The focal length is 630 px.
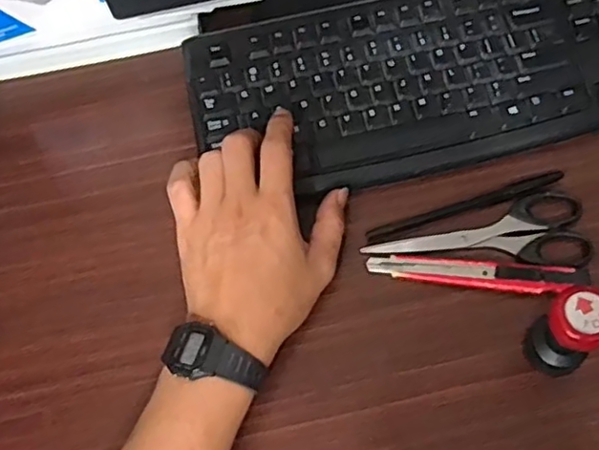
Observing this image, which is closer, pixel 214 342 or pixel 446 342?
pixel 214 342

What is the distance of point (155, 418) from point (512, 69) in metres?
0.35

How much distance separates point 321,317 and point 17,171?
0.27 meters

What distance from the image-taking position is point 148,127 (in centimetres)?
52.1

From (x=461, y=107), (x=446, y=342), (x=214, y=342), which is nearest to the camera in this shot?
(x=214, y=342)

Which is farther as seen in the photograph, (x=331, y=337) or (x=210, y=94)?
(x=210, y=94)

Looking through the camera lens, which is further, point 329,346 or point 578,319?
point 329,346

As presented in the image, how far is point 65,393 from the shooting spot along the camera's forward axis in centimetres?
42.2

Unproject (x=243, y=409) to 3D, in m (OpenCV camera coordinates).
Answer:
(-0.033, 0.109, 0.374)

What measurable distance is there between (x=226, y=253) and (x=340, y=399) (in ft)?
0.39

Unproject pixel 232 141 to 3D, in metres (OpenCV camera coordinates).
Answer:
(-0.043, -0.054, 0.412)

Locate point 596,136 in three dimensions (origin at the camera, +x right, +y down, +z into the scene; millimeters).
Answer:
(220, -66, 459)

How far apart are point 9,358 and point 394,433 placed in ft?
0.85

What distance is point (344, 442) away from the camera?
0.39m

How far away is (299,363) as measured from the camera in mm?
417

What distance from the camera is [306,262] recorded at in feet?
1.34

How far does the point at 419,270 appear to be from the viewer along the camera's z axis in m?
0.43

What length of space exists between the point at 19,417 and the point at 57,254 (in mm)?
114

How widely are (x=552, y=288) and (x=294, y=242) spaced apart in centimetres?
17.3

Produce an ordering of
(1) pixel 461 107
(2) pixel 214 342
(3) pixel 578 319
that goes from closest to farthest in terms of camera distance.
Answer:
(3) pixel 578 319 < (2) pixel 214 342 < (1) pixel 461 107

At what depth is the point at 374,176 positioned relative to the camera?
1.513 ft

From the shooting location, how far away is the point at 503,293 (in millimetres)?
418

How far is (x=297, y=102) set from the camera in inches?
18.79
